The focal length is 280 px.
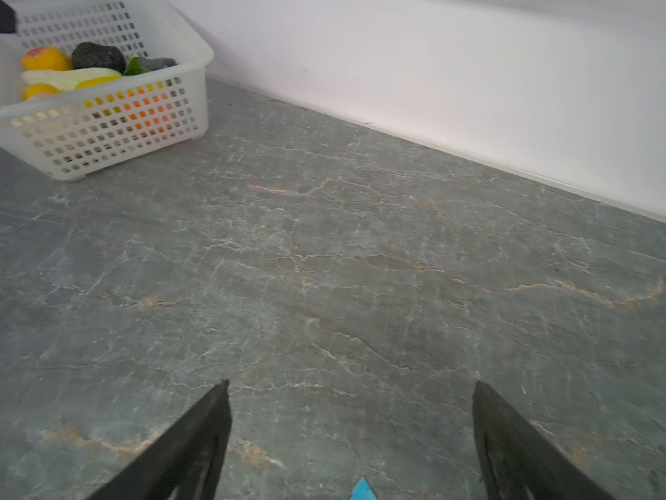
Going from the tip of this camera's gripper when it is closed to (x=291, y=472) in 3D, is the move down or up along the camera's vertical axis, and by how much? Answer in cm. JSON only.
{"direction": "down", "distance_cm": 10.0}

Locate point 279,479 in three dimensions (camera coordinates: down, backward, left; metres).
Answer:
(0.150, -0.204, 0.036)

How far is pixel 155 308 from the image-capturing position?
27.9 cm

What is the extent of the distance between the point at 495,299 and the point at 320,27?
429mm

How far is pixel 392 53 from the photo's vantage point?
0.39m

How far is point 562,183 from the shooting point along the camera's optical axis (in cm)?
38.6

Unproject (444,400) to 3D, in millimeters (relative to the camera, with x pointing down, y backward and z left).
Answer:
(114, -227, -92)

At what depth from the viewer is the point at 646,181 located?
0.34 meters

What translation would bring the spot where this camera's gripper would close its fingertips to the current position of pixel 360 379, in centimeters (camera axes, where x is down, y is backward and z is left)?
(5.4, -14.3, -1.9)

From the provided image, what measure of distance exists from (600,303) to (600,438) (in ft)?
0.41

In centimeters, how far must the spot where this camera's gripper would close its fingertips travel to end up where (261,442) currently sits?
15.9

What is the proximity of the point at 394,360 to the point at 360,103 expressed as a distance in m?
0.39

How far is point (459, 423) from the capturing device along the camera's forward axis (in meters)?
0.22

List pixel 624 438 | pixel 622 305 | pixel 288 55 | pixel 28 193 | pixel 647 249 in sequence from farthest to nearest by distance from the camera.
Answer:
pixel 288 55, pixel 28 193, pixel 647 249, pixel 622 305, pixel 624 438

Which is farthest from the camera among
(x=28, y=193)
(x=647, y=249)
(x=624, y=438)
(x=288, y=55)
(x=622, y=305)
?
(x=288, y=55)

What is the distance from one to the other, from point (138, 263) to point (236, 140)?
0.21 metres

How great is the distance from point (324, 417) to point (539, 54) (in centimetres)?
43.3

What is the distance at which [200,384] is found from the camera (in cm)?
24.0

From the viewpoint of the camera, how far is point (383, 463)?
8.13 inches

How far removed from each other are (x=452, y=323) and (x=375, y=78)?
35.9 cm

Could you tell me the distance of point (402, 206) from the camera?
0.35 m

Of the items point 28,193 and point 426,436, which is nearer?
point 426,436

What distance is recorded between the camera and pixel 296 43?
45.2cm

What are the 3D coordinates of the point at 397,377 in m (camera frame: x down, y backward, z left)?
(0.101, -0.238, -0.056)

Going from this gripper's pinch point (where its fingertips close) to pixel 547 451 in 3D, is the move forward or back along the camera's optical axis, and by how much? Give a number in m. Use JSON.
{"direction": "back", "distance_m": 0.032}

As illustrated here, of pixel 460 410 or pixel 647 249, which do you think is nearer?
pixel 460 410

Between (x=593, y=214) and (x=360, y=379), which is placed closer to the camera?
(x=360, y=379)
